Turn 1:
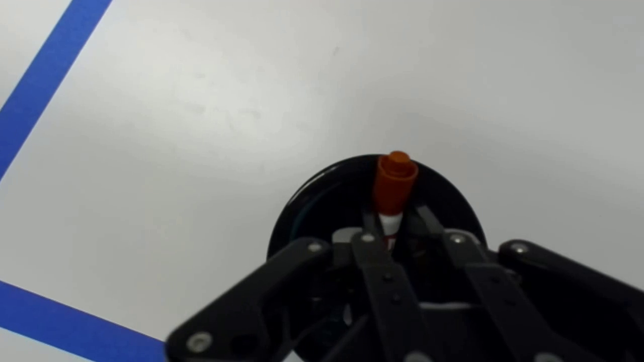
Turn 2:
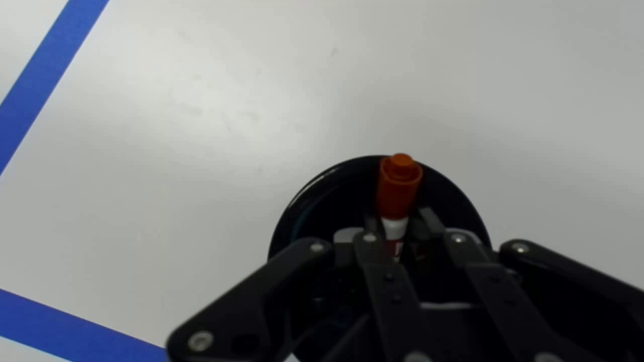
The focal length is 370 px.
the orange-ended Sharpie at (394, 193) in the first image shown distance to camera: 0.15 m
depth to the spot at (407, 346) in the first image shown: 0.07 m
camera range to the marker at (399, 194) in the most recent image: 0.15 m
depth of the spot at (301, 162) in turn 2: 0.26 m
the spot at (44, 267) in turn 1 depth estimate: 0.23 m
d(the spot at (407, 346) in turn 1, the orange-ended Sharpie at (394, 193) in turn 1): 0.09 m
